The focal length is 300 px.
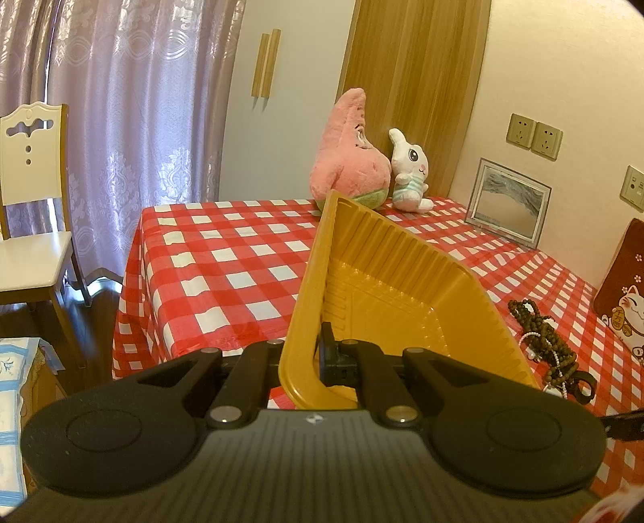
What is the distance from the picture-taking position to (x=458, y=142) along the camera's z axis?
80.0 centimetres

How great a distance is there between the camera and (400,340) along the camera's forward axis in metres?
0.26

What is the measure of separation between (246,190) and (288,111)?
376 mm

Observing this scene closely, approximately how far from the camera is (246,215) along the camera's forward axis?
0.48 m

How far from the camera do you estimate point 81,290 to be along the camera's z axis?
1.09 meters

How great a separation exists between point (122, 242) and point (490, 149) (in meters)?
1.51

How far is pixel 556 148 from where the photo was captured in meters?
0.57

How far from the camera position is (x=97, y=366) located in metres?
0.88

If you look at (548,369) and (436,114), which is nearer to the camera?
(548,369)

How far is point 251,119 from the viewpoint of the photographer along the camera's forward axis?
0.92m

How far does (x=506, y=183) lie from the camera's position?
24.71 inches

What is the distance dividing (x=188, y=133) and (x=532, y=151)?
127.8 centimetres

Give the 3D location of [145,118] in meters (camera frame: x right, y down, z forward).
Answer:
(-0.715, -0.581, 1.027)

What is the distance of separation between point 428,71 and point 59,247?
4.278 feet

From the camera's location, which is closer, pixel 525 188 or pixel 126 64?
pixel 525 188

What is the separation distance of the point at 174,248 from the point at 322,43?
54.7 cm

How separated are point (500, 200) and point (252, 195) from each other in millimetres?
755

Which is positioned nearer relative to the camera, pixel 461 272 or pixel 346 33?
pixel 461 272

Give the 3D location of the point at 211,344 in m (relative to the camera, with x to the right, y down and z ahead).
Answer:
(-0.087, 0.075, 0.235)

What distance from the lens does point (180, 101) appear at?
1050mm

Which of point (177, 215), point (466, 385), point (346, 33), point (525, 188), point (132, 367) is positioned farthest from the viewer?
point (525, 188)

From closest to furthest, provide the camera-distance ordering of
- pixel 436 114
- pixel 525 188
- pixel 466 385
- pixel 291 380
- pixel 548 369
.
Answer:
pixel 466 385, pixel 291 380, pixel 548 369, pixel 525 188, pixel 436 114

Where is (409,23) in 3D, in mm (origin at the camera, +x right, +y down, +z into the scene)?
(216, -527, 505)
